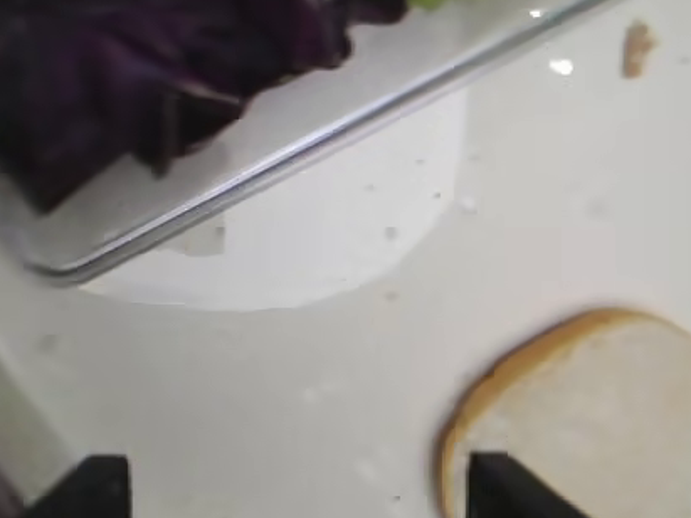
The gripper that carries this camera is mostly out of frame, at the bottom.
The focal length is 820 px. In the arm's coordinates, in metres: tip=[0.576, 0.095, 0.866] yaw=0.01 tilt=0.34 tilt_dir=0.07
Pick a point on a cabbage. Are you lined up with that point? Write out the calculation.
Cabbage: pixel (126, 58)
Where the gripper would land: (182, 333)
Offset right in the image ≈ -0.012 m
Offset up in the image ≈ 0.061 m
Image right, in the arm's axes = (cos(yaw), sin(yaw)) = (cos(0.01), sin(0.01)) = (1.000, 0.010)
Image up, in the arm's axes = (-sin(yaw), cos(yaw)) = (-0.010, 1.000)
Move = offset right * image right + offset up * image up = -0.012 * (1.000, 0.010) + 0.061 * (-0.010, 1.000) = (-0.013, 0.061) m
New position = tip + move = (0.576, 0.095) + (-0.013, 0.061) = (0.563, 0.156) m
Length of the move = sqrt((-0.013)^2 + 0.061^2) = 0.062 m
Lined up (within 0.02 m)? 0.062 >= 0.02, so no
